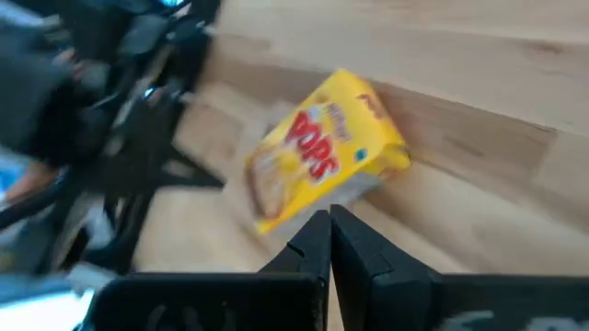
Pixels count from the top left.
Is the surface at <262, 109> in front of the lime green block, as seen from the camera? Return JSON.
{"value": null}
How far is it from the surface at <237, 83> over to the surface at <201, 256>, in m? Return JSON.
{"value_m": 0.226}
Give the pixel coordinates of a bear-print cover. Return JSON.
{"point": null}
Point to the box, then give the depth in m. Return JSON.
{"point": [320, 147], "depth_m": 0.201}
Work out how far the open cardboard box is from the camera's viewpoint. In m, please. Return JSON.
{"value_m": null}
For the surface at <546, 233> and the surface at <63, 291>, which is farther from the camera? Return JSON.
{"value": "surface at <63, 291>"}
